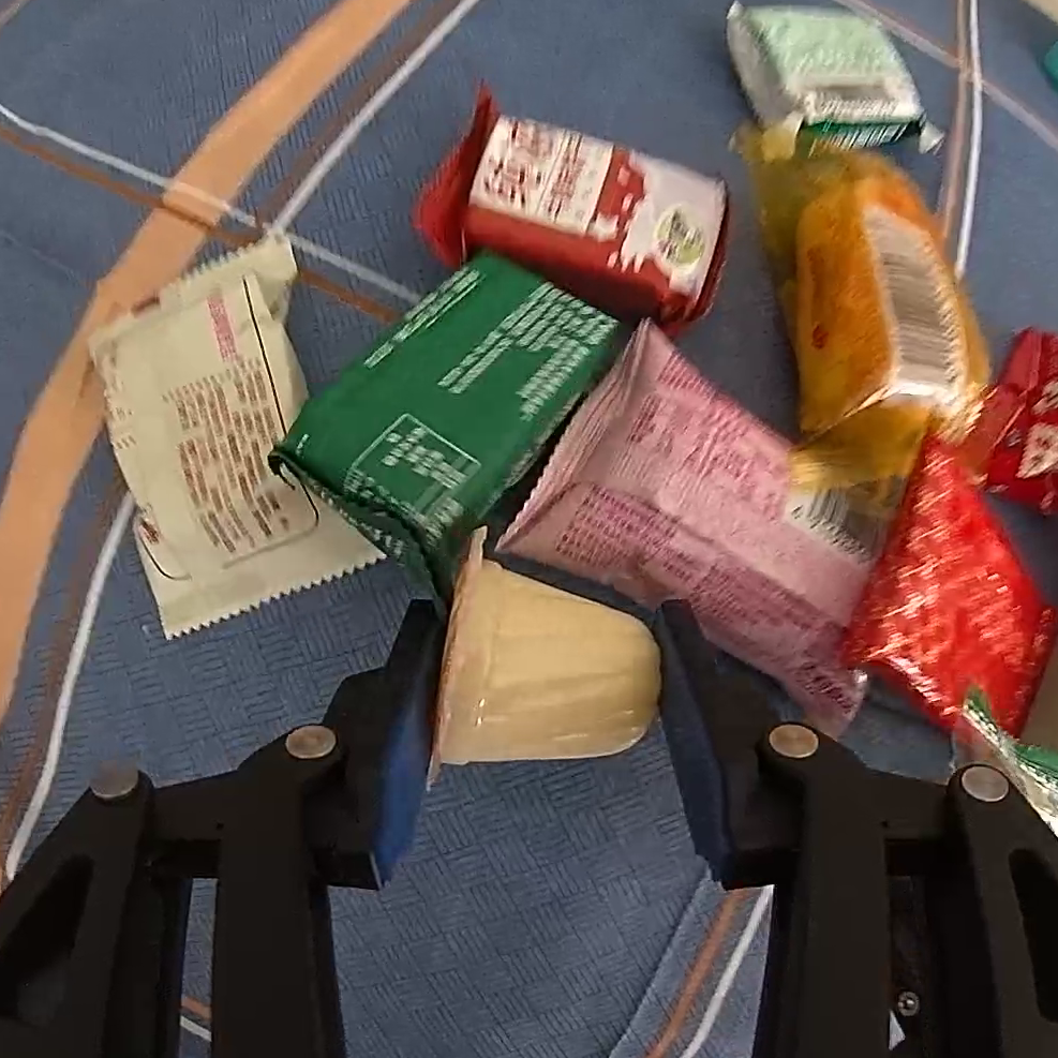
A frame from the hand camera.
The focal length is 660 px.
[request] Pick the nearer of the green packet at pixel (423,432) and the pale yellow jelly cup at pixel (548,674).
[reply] the pale yellow jelly cup
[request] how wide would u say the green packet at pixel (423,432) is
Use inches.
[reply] about 1.7 inches
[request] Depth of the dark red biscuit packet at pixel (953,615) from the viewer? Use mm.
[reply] about 130 millimeters
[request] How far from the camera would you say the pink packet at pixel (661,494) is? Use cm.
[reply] about 13.3 centimeters
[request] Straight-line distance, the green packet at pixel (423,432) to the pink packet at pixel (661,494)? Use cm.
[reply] about 5.0 centimeters
